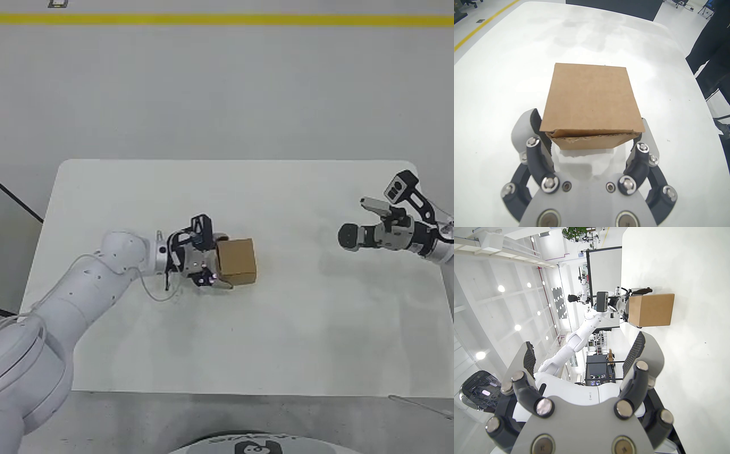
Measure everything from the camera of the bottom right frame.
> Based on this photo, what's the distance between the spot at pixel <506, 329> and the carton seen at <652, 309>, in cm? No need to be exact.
~476 centimeters.
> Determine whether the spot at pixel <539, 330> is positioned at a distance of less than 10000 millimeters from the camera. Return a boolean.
True
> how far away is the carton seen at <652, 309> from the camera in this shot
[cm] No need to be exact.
~27 centimeters.
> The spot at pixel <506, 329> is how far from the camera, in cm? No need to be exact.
~367 centimeters.
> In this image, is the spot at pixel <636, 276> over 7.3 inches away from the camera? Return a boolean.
True
